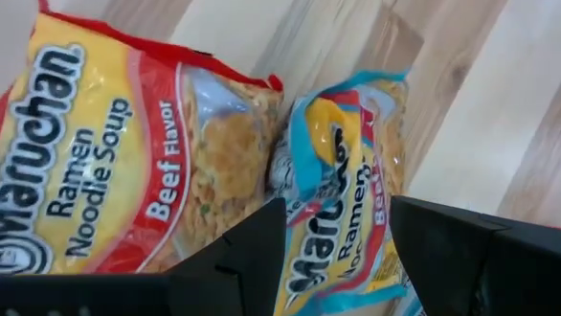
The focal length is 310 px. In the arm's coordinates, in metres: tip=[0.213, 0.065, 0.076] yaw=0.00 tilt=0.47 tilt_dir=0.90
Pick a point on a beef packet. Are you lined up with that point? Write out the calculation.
Beef packet: at (337, 168)
Going straight down, the gripper lands at: (319, 205)
Gap right in the picture ≈ 0.007 m
Gap up in the picture ≈ 0.015 m
Picture right, in the arm's axes = (cos(yaw), sin(yaw)) = (cos(0.00), sin(0.00)) = (1.000, 0.000)
Picture up, in the arm's axes = (-sin(yaw), cos(yaw)) = (0.000, 1.000)
Move = gap right × picture right + gap up × picture up = 0.007 × (1.000, 0.000) + 0.015 × (0.000, 1.000) = (0.007, 0.015) m
Goal = tip + move = (0.213, 0.065) + (0.007, 0.015) = (0.220, 0.080) m
Length of the move = √(0.007² + 0.015²) = 0.017 m
Lined up (within 0.02 m)? 0.017 < 0.02, so yes
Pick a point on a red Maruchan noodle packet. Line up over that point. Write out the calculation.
Red Maruchan noodle packet: at (139, 125)
Going straight down, the gripper lands at: (319, 205)
Gap right in the picture ≈ -0.073 m
Gap up in the picture ≈ 0.033 m
Picture right, in the arm's axes = (cos(yaw), sin(yaw)) = (cos(0.00), sin(0.00)) = (1.000, 0.000)
Picture up, in the arm's axes = (-sin(yaw), cos(yaw)) = (0.000, 1.000)
Move = gap right × picture right + gap up × picture up = -0.073 × (1.000, 0.000) + 0.033 × (0.000, 1.000) = (-0.073, 0.033) m
Goal = tip + move = (0.213, 0.065) + (-0.073, 0.033) = (0.140, 0.098) m
Length of the move = √((-0.073)² + 0.033²) = 0.080 m
Lined up already (within 0.02 m)? 0.080 ≥ 0.02, so no
